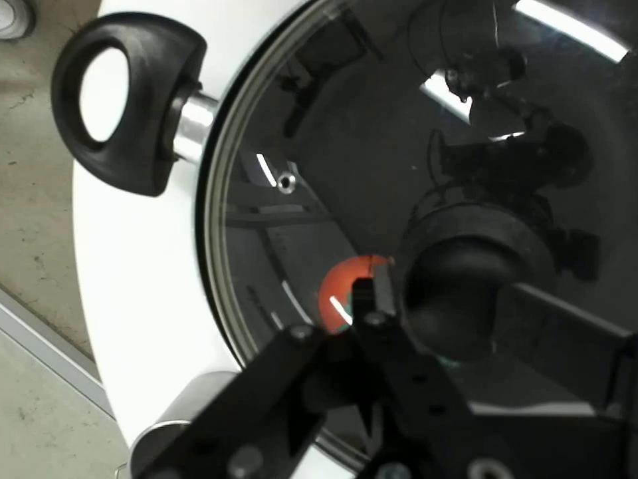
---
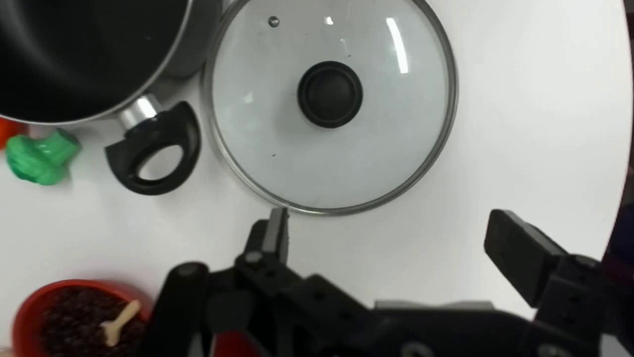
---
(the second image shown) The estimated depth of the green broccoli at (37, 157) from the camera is 347 mm.
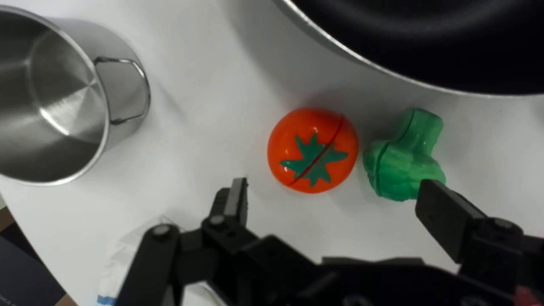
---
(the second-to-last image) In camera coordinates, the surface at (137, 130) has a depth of 275 mm.
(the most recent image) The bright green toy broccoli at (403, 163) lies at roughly 189 mm from the camera.
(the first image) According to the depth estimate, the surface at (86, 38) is 203 mm from the camera.
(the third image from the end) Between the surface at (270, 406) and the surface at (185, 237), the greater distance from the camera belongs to the surface at (185, 237).
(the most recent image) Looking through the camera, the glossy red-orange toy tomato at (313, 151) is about 189 mm away.
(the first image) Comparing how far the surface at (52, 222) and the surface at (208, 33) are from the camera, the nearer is the surface at (208, 33).
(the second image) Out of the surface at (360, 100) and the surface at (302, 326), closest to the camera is the surface at (302, 326).
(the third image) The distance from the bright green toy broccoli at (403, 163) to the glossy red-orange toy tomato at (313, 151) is 55 mm.
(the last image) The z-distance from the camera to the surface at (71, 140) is 232 mm.
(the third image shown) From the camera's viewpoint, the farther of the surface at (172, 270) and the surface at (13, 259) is the surface at (13, 259).
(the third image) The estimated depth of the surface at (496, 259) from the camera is 91 mm.
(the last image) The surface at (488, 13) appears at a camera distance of 194 mm.
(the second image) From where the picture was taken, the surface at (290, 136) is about 374 mm away.
